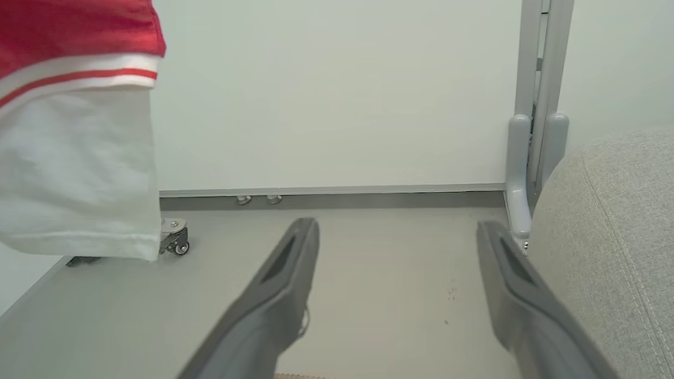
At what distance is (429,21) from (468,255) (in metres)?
0.45

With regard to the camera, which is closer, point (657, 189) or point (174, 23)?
point (657, 189)

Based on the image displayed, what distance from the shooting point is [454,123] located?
2.536 ft

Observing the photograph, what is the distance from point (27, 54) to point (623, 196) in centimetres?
44.9

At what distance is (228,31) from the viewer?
0.78m

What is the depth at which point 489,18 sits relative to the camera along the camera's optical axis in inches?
25.69

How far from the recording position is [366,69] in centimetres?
75.5

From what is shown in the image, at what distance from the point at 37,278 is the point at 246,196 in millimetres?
466

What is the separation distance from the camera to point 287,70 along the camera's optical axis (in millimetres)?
797

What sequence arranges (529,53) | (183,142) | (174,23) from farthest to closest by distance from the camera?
(183,142) > (174,23) > (529,53)

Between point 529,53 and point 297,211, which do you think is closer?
point 529,53

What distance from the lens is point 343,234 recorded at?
0.91 m

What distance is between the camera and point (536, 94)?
0.70m

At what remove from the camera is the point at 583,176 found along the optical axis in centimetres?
41.4

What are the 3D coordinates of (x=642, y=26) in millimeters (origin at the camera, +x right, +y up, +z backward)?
(495, 267, -592)

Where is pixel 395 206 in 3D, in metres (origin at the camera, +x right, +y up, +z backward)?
(0.143, -0.043, -0.954)

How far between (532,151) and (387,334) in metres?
0.45

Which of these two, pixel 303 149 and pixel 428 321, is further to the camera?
pixel 303 149

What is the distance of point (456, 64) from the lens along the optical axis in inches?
27.88

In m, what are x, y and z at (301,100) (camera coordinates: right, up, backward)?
(-0.070, 0.181, -0.827)

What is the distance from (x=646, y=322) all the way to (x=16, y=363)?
103.7 centimetres

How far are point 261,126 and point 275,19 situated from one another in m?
0.23

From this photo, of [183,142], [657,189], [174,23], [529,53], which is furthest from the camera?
[183,142]
